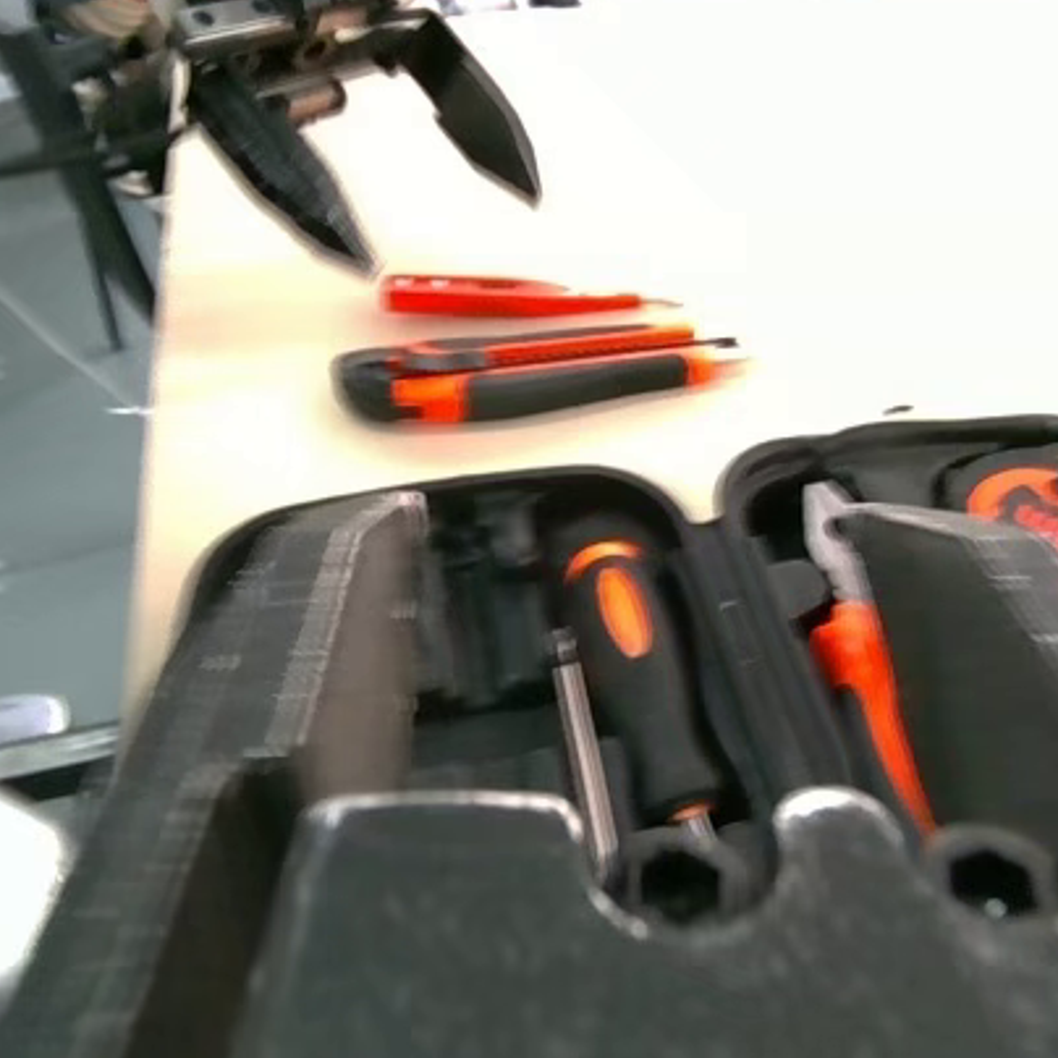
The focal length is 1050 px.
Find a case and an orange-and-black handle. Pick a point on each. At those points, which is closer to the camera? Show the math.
Case: at (336, 917), depth ≈ 5.6 cm
Orange-and-black handle: at (616, 611), depth ≈ 27.2 cm
Depths: 5.6 < 27.2
Closer to the camera: case
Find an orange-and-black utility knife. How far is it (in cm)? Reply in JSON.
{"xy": [1046, 491], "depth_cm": 30.5}
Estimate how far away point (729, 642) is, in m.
0.264
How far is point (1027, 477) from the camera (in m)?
0.309
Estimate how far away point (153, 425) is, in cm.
36.9
